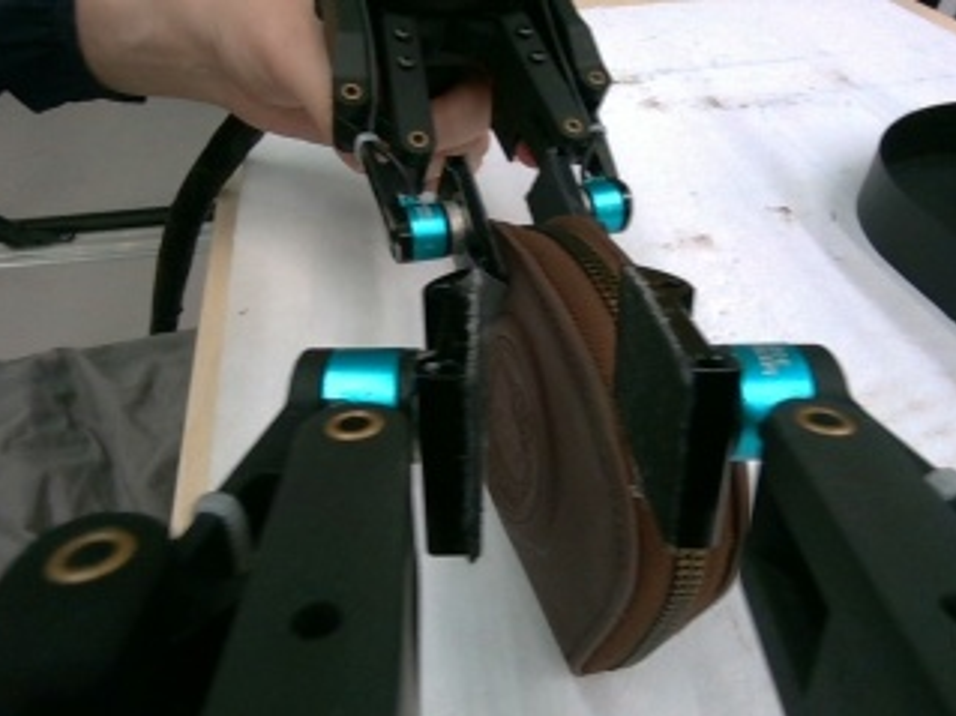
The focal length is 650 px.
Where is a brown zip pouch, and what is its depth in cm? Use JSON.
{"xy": [621, 585], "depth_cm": 11.8}
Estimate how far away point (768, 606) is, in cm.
7.7
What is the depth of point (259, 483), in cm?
7.6
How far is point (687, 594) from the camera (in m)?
0.121
